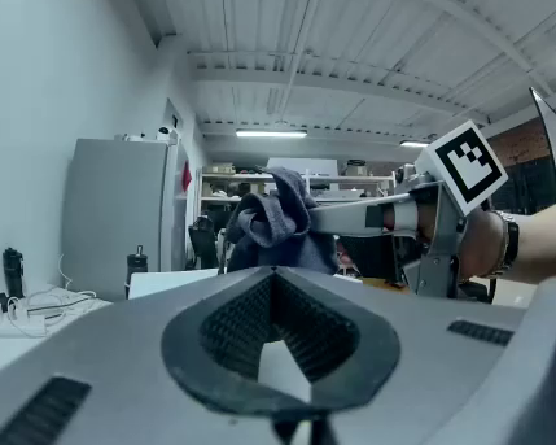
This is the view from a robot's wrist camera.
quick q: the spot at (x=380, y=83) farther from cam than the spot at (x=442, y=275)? Yes
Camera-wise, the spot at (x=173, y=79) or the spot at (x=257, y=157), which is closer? The spot at (x=173, y=79)
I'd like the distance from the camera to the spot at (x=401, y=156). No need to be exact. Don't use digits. Four hundred fourteen centimetres
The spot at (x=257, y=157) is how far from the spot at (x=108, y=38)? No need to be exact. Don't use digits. Three hundred forty-six centimetres
